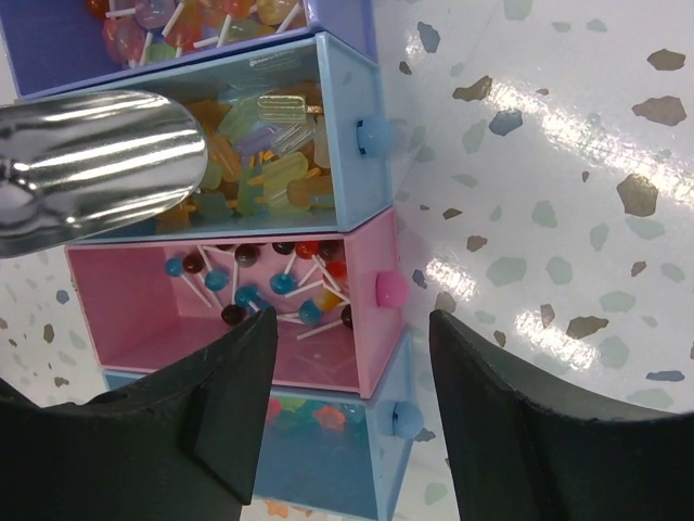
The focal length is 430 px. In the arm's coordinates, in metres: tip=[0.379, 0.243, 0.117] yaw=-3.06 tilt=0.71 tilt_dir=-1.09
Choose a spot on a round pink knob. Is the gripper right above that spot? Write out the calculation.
Round pink knob: pixel (392, 284)
Going straight down, the gripper lands at: (396, 273)
Error right in the picture ≈ -0.001 m
Error up in the picture ≈ -0.005 m
Picture right, in the arm's axes = (cos(yaw), sin(yaw)) = (cos(-3.06), sin(-3.06)) = (-0.997, -0.082)
Picture up, in the arm's axes = (-sin(yaw), cos(yaw)) = (0.082, -0.997)
Move = error right × picture right + error up × picture up = -0.001 × (-0.997, -0.082) + (-0.005) × (0.082, -0.997) = (0.001, 0.005) m
Goal = tip + move = (0.379, 0.243) + (0.001, 0.005) = (0.380, 0.248) m
Distance to move = √(0.001² + 0.005²) = 0.005 m
Lined up (within 0.02 m)? 0.005 < 0.02, so yes
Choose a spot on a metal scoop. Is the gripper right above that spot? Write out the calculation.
Metal scoop: pixel (94, 163)
Going straight down, the gripper lands at: (396, 273)
Error right in the picture ≈ -0.102 m
Error up in the picture ≈ 0.053 m
Picture right, in the arm's axes = (cos(yaw), sin(yaw)) = (cos(-3.06), sin(-3.06)) = (-0.997, -0.082)
Picture up, in the arm's axes = (-sin(yaw), cos(yaw)) = (0.082, -0.997)
Move = error right × picture right + error up × picture up = -0.102 × (-0.997, -0.082) + 0.053 × (0.082, -0.997) = (0.106, -0.044) m
Goal = tip + move = (0.379, 0.243) + (0.106, -0.044) = (0.485, 0.199) m
Distance to move = √(0.106² + (-0.044)²) = 0.115 m
Lined up (within 0.02 m)? 0.115 ≥ 0.02, so no
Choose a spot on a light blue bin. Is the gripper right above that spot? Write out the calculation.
Light blue bin: pixel (348, 76)
Going straight down, the gripper lands at: (396, 273)
Error right in the picture ≈ -0.018 m
Error up in the picture ≈ 0.089 m
Picture right, in the arm's axes = (cos(yaw), sin(yaw)) = (cos(-3.06), sin(-3.06)) = (-0.997, -0.082)
Picture up, in the arm's axes = (-sin(yaw), cos(yaw)) = (0.082, -0.997)
Move = error right × picture right + error up × picture up = -0.018 × (-0.997, -0.082) + 0.089 × (0.082, -0.997) = (0.025, -0.087) m
Goal = tip + move = (0.379, 0.243) + (0.025, -0.087) = (0.404, 0.156) m
Distance to move = √(0.025² + (-0.087)²) = 0.091 m
Lined up (within 0.02 m)? 0.091 ≥ 0.02, so no
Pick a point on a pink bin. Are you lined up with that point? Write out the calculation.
Pink bin: pixel (148, 320)
Going straight down, the gripper lands at: (396, 273)
Error right in the picture ≈ -0.165 m
Error up in the picture ≈ -0.046 m
Picture right, in the arm's axes = (cos(yaw), sin(yaw)) = (cos(-3.06), sin(-3.06)) = (-0.997, -0.082)
Picture up, in the arm's axes = (-sin(yaw), cos(yaw)) = (0.082, -0.997)
Move = error right × picture right + error up × picture up = -0.165 × (-0.997, -0.082) + (-0.046) × (0.082, -0.997) = (0.161, 0.059) m
Goal = tip + move = (0.379, 0.243) + (0.161, 0.059) = (0.540, 0.302) m
Distance to move = √(0.161² + 0.059²) = 0.171 m
Lined up (within 0.02 m)? 0.171 ≥ 0.02, so no
